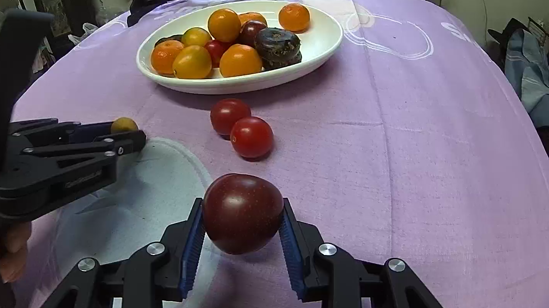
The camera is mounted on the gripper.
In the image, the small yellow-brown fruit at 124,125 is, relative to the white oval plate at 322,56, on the left.
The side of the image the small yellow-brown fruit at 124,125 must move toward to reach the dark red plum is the right.
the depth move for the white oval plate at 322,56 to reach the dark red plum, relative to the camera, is closer
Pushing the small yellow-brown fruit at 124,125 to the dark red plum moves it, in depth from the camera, closer
